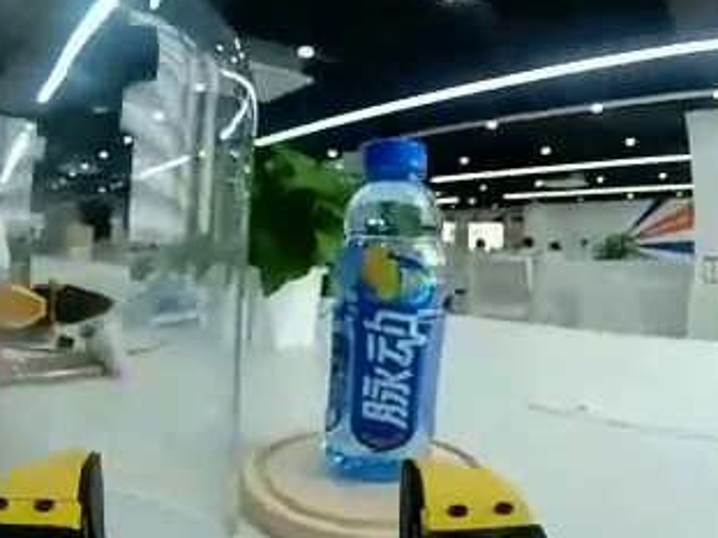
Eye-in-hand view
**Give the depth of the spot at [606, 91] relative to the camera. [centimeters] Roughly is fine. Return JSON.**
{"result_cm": 404}

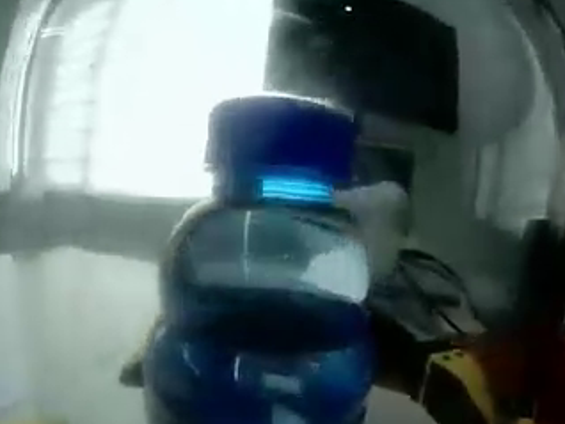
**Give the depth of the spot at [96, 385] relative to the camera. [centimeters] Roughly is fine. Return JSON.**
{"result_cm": 33}

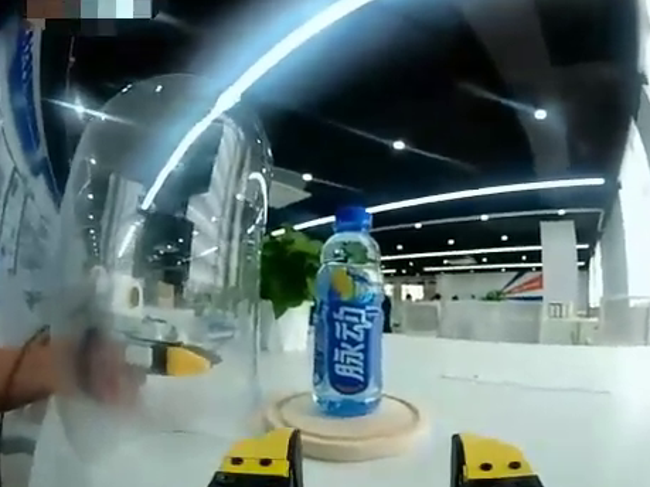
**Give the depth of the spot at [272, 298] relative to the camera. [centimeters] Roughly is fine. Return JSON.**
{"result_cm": 68}

